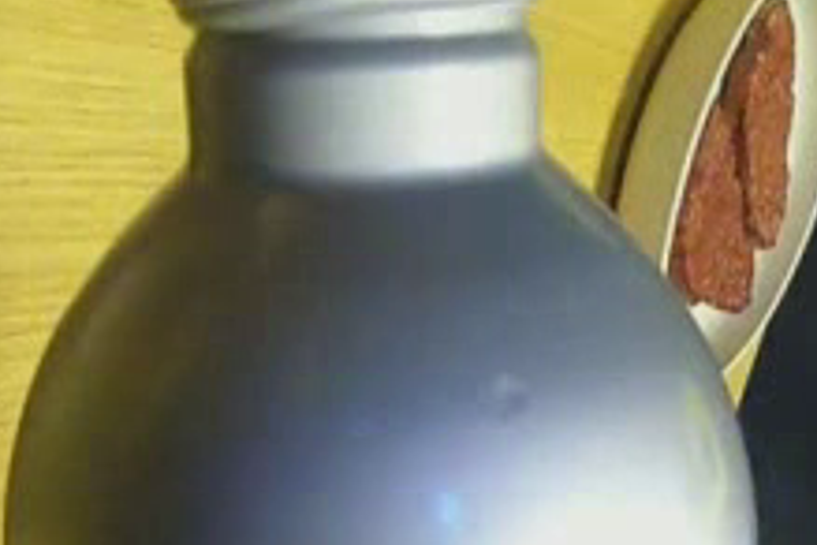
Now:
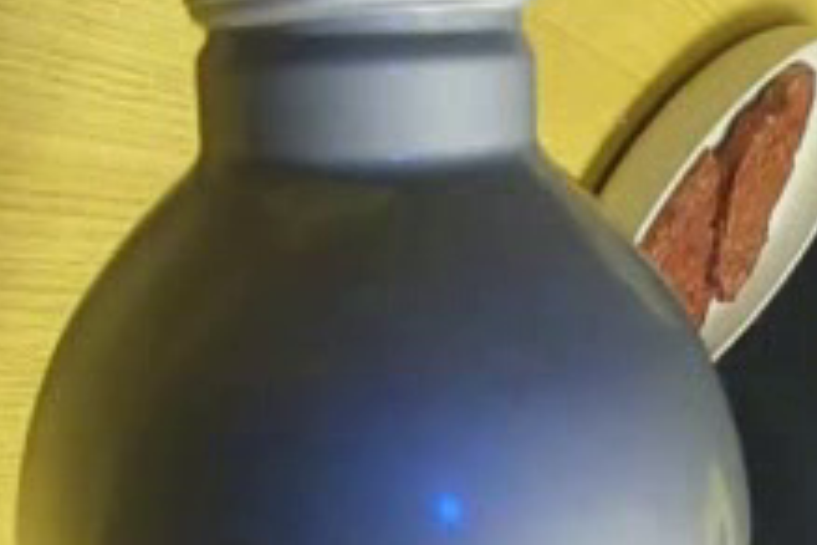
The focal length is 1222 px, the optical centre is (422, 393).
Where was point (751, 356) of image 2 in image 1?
[802, 298]
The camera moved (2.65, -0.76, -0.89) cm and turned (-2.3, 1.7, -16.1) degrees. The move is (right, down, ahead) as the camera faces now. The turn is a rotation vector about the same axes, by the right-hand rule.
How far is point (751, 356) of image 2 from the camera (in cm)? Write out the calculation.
Match in image 1: (802, 298)
Lens distortion: too large to triangulate
Depth ~ 81.7 cm
